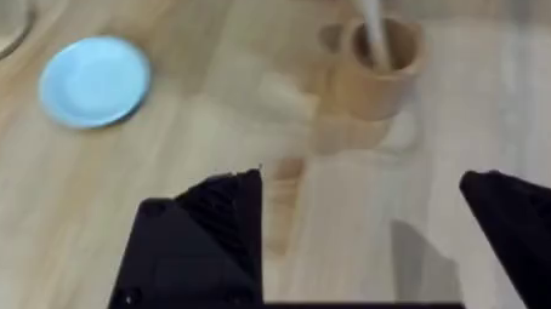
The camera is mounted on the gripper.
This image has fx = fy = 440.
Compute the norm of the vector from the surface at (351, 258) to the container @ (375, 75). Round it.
approx 0.12 meters
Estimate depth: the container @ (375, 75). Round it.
0.29 meters, roughly.
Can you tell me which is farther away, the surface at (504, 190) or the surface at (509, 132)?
I'd go with the surface at (509, 132).
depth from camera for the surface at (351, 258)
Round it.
It's 0.30 meters away.
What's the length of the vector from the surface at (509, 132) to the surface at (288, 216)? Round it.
It's about 0.18 meters.
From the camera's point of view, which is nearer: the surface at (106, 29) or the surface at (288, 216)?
Going with the surface at (288, 216).
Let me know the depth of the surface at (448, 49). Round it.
The camera is 0.37 meters from the surface at (448, 49).
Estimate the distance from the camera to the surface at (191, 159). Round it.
It's 0.32 meters away.
